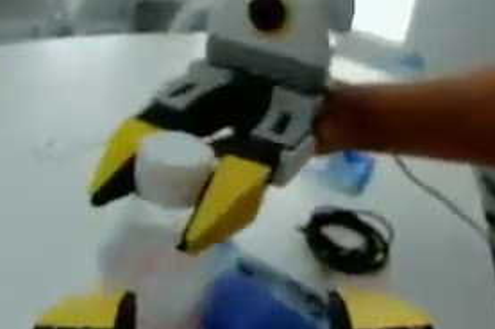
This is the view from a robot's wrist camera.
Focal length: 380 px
the white cap located at [172, 161], width
Use cm.

about 2.9 cm

